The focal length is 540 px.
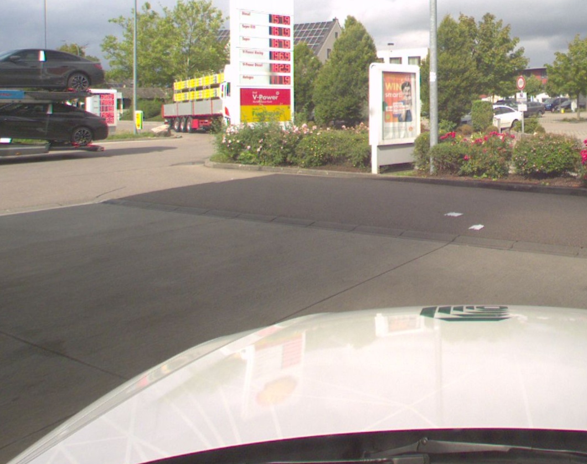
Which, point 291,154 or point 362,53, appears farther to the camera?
point 362,53

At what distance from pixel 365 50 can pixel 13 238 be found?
2700cm

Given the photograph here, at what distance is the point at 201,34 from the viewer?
6564 centimetres

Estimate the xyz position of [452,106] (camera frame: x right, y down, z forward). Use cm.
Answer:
(745, -568, 2484)

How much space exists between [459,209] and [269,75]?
11.8 metres

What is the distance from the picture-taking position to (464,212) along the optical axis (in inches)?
304

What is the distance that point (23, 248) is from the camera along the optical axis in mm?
7733

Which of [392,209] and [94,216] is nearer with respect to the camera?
[392,209]

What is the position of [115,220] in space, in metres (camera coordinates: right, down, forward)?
(-2.51, -0.25, 9.34)

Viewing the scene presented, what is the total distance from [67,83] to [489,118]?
53.9 ft

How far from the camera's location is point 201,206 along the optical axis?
10035 mm

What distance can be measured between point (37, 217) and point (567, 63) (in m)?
32.9

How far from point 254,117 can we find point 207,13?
52284 mm

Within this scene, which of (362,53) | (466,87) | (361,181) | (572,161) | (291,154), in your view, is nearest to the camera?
(572,161)

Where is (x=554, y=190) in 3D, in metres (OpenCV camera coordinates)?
(4.46, -0.55, 8.74)

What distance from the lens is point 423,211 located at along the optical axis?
802 centimetres

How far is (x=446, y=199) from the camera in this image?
883cm

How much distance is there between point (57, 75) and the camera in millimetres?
20368

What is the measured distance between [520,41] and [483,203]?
2362 cm

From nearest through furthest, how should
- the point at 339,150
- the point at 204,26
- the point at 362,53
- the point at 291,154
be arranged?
1. the point at 339,150
2. the point at 291,154
3. the point at 362,53
4. the point at 204,26

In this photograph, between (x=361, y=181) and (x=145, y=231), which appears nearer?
(x=145, y=231)

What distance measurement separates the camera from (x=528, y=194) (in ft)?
28.9

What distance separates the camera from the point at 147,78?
84.9 metres
